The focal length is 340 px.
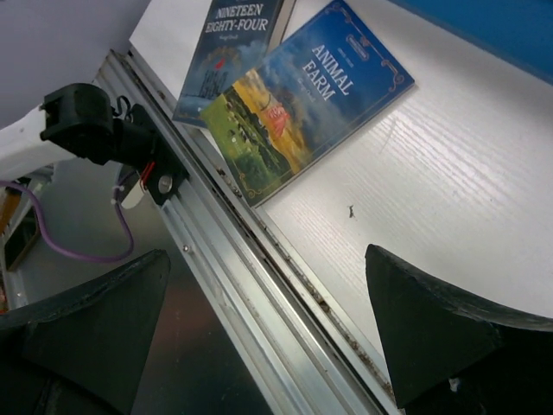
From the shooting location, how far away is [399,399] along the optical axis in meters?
0.11

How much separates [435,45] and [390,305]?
0.29 m

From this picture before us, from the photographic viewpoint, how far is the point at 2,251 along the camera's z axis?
2.559ft

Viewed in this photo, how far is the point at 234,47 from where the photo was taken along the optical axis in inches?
17.03

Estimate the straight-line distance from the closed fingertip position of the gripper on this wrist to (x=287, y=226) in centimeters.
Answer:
22.2

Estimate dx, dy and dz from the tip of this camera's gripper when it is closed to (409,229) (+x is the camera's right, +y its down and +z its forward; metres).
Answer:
(0.121, -0.002, 0.148)

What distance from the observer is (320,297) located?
0.34m

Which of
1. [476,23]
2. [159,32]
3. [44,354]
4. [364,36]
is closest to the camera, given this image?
[44,354]

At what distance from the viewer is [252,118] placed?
392 millimetres

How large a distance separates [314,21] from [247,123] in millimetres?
133

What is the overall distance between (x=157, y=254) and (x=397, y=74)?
0.28 meters

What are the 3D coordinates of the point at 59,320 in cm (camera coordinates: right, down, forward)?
(-4.8, 2.4, 7.5)

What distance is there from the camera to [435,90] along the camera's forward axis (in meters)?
0.30

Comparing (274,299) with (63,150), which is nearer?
(274,299)

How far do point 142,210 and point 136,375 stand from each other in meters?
0.44

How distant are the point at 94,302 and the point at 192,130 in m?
0.44

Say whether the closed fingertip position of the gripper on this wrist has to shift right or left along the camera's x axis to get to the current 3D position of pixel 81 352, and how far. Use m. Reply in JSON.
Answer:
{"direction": "left", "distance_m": 0.043}

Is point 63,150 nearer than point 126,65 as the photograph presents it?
Yes

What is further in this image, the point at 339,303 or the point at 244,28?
the point at 244,28

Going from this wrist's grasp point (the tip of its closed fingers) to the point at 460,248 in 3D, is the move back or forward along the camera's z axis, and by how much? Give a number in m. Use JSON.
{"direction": "forward", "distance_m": 0.123}

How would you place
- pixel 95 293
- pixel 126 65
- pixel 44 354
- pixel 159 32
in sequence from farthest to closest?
1. pixel 126 65
2. pixel 159 32
3. pixel 95 293
4. pixel 44 354

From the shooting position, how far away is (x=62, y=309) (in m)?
0.08

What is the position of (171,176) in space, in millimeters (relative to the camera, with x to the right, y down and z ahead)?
(-152, -47, 486)

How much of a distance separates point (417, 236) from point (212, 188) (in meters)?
0.27

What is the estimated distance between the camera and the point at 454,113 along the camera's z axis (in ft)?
0.95

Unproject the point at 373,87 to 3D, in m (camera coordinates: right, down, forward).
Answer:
(0.093, -0.118, 0.329)

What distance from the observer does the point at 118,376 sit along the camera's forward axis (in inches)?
3.98
